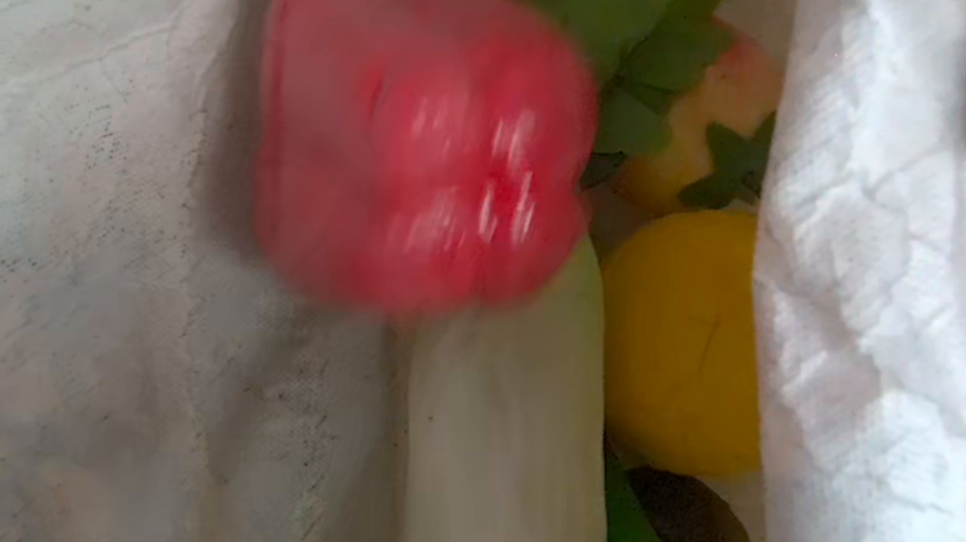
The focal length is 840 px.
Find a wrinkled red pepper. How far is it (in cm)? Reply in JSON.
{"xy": [424, 83], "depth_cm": 13.8}
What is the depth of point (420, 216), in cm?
13.8
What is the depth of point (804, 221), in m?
0.10
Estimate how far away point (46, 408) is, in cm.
14.1
